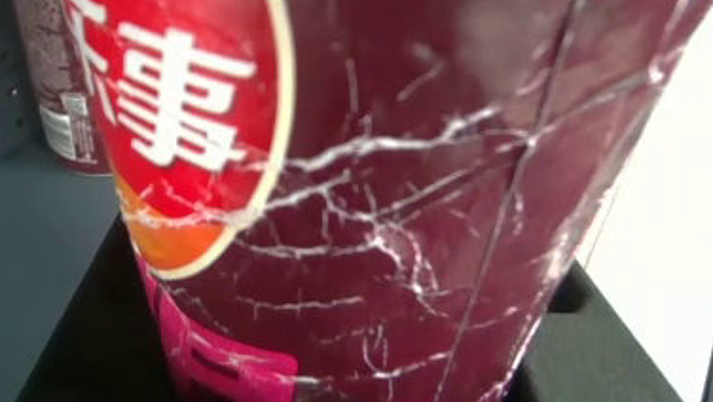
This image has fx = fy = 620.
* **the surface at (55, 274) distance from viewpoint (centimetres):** 28.3
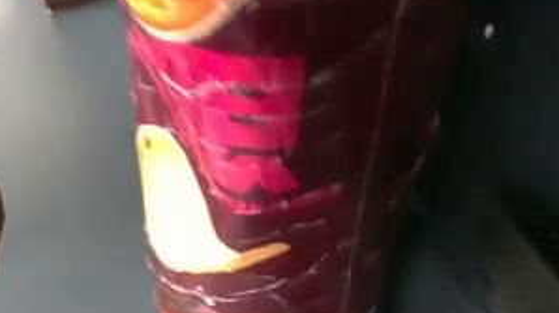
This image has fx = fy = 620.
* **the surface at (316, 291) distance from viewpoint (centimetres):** 13.1
